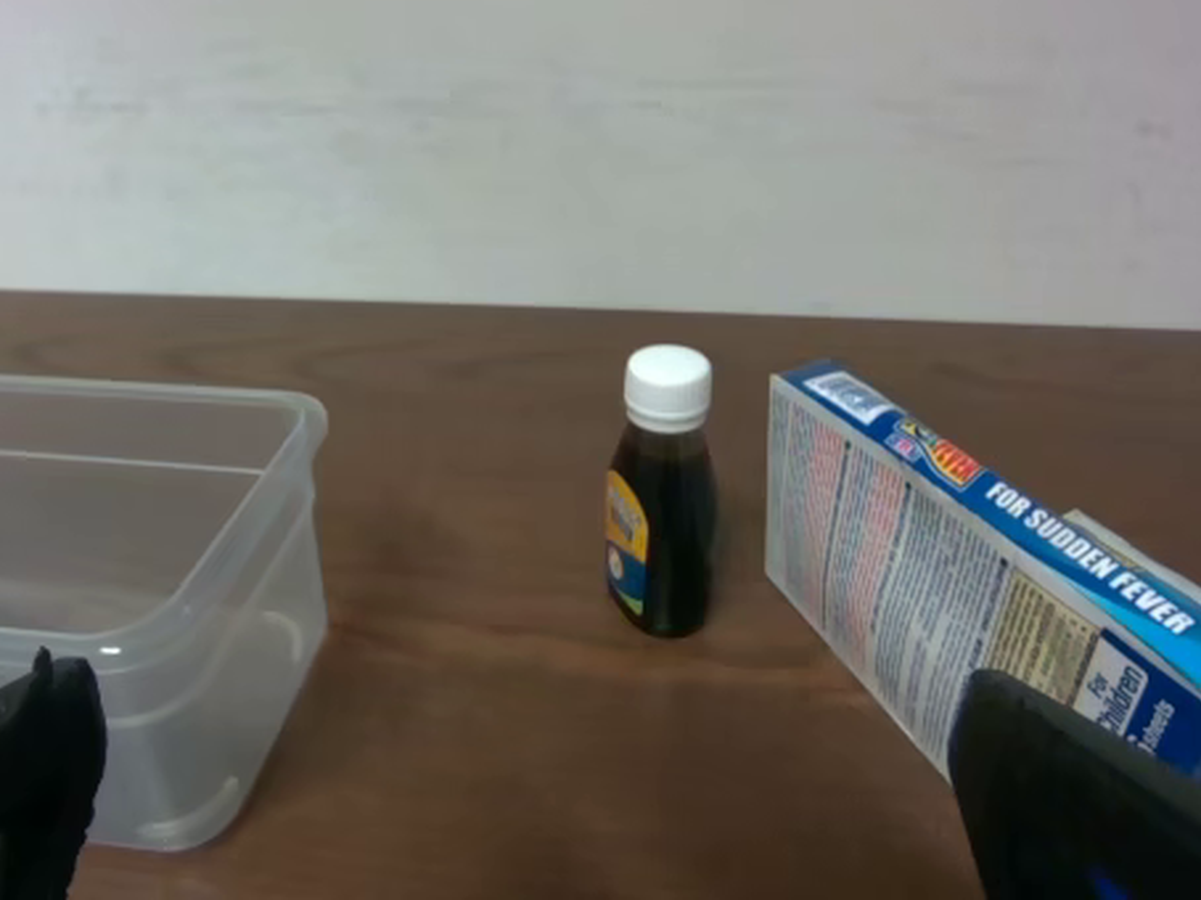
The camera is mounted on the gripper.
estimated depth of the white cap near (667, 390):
29 centimeters.
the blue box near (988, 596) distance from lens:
24 centimeters.
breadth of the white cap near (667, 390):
3 centimeters.
